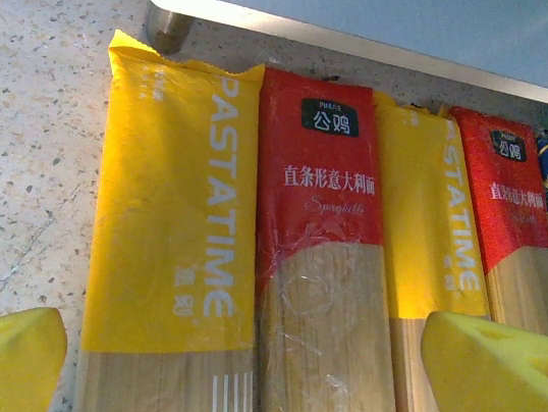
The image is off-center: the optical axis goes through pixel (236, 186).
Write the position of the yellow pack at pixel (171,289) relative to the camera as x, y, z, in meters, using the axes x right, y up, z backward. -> (-0.030, -0.048, -0.183)
